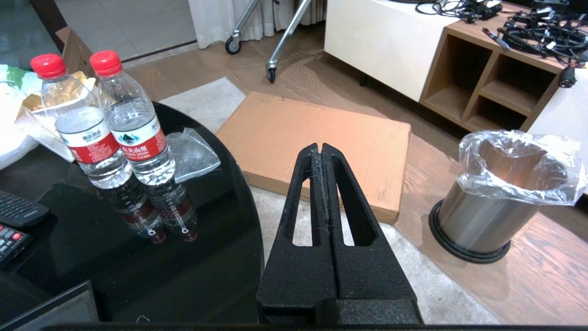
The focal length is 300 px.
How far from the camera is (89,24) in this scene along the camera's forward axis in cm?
173.7

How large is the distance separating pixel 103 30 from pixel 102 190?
180.2 centimetres

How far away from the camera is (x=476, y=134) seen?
2.523 ft

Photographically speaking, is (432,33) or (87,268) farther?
(432,33)

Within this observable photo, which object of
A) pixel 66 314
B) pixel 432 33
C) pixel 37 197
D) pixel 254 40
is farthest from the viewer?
pixel 254 40

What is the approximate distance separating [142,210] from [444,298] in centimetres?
76.1

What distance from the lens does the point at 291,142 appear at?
113.1cm

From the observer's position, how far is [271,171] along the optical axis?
102.6 cm

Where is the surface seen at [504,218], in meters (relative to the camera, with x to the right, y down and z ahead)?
(0.502, 0.113, 0.715)

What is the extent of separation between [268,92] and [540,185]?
1.221 meters

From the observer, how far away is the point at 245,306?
1.120 feet

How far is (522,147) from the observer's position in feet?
2.496

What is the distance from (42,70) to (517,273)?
3.629 feet

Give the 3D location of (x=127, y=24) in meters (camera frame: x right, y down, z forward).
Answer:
(-1.028, -0.903, 1.847)

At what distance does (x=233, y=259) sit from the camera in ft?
1.258

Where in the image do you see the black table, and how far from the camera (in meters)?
(183, 257), 0.388 meters

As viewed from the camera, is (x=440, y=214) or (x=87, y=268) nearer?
(x=87, y=268)

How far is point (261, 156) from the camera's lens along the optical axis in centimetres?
107.7
